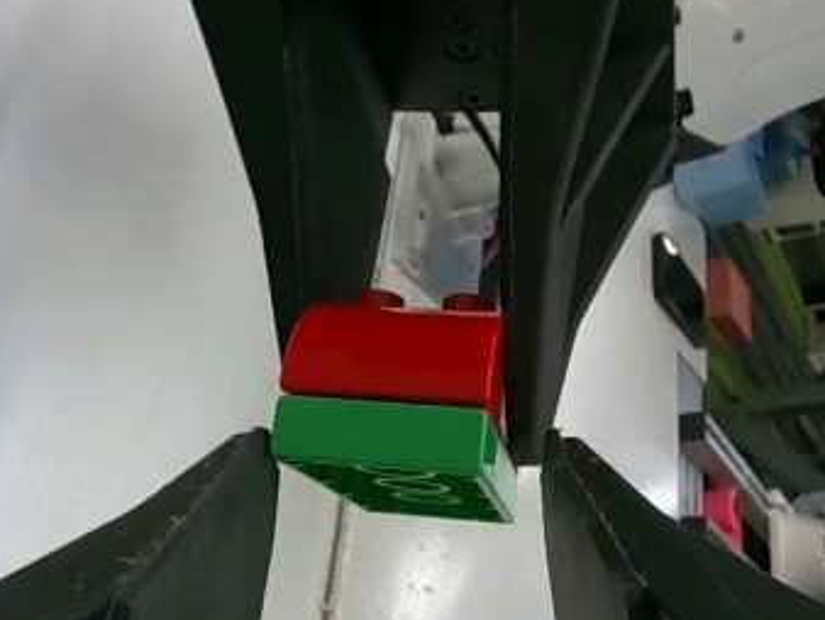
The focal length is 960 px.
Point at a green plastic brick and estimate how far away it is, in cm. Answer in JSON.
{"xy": [394, 457], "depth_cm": 13.8}
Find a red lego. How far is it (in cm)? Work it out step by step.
Position in the image: (386, 350)
Opposite edges: (297, 329), (501, 365)
Apparent span = sqrt((501 - 297)^2 + (365 - 329)^2) = 207 px
Actual span ≈ 3.3 cm
Depth = focal length * actual span / apparent span = 960 * 3.3 / 207 = 15.3 cm
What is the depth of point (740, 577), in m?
0.089
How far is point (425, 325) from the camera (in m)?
0.148
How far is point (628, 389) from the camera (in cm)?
82.0
